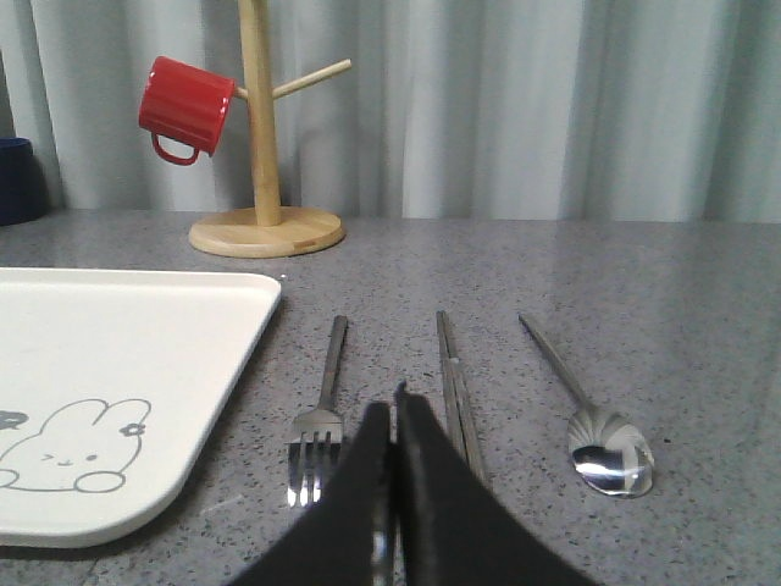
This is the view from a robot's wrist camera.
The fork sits 16.0 cm from the gripper's fingertips.
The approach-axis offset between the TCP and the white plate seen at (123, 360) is 21.8 cm.
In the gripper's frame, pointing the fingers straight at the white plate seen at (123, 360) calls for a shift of 15.9 cm left and 9.9 cm down.
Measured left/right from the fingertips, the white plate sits 15.9 cm left.
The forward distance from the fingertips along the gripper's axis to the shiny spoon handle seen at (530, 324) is 27.5 cm.
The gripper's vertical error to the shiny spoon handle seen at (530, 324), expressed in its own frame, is 10.1 cm down.
